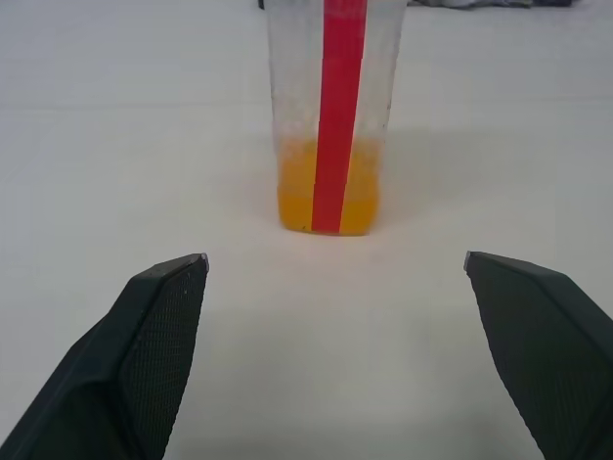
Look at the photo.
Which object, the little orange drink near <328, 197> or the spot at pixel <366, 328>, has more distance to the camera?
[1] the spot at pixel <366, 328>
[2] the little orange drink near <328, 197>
[2] the little orange drink near <328, 197>

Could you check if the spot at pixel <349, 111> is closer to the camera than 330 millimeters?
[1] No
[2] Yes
[2] Yes

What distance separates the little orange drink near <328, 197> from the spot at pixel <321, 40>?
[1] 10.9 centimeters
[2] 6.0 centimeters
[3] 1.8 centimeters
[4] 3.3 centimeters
[2] 6.0 centimeters

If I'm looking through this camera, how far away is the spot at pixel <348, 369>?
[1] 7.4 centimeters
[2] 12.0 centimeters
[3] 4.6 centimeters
[2] 12.0 centimeters

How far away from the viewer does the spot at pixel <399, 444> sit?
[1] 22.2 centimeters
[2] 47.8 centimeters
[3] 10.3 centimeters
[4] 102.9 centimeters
[3] 10.3 centimeters

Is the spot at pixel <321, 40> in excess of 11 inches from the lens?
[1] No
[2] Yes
[1] No

